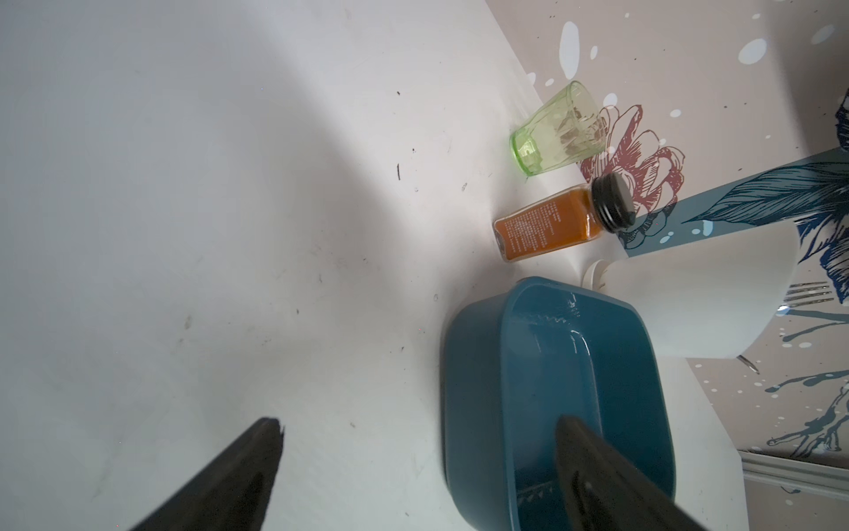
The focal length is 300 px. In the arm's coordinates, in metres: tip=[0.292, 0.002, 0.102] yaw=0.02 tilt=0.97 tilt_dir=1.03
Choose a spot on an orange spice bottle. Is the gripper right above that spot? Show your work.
Orange spice bottle: at (570, 218)
Going straight down, the gripper lands at: (317, 400)
Error right in the picture ≈ 0.165 m
Error up in the picture ≈ 0.121 m
Picture right, in the arm's axes = (cos(yaw), sin(yaw)) = (cos(0.02), sin(0.02)) = (1.000, 0.020)
Picture up, in the arm's axes = (-sin(yaw), cos(yaw)) = (-0.020, 1.000)
Move = error right · picture right + error up · picture up = 0.165 · (1.000, 0.020) + 0.121 · (-0.020, 1.000) = (0.163, 0.124) m
Goal = tip + move = (0.292, 0.002) + (0.163, 0.124) = (0.455, 0.126) m
Distance to move = √(0.163² + 0.124²) = 0.205 m
Lined up (within 0.02 m)? 0.205 ≥ 0.02, so no
